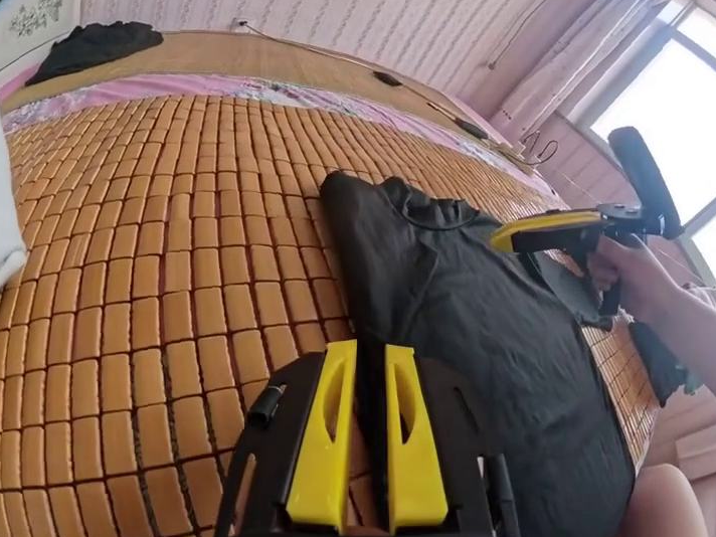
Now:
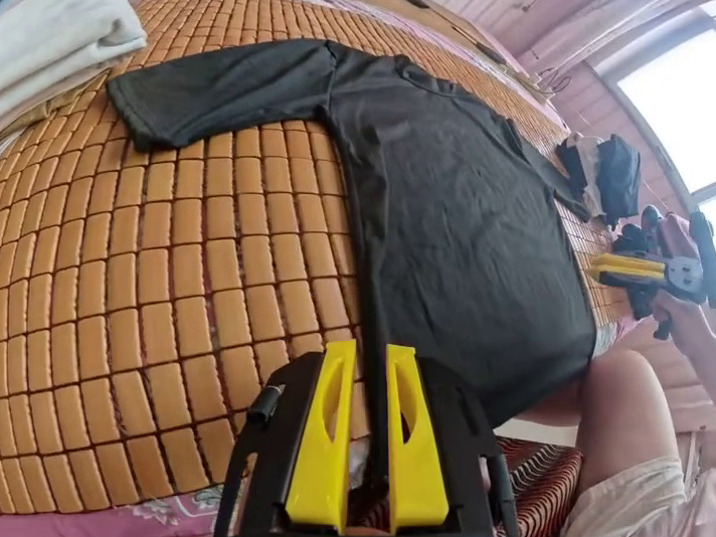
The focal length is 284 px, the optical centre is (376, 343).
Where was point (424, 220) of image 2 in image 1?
hidden
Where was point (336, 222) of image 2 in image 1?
out of view
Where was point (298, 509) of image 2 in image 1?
on the gripper
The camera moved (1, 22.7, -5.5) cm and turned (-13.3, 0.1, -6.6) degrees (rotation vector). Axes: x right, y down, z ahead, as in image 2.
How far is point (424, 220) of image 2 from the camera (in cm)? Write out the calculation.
In image 1: hidden, so can't triangulate
Depth ≈ 28.6 cm
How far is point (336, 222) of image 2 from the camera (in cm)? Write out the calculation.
In image 1: out of view, so can't triangulate
Depth ≈ 23.2 cm
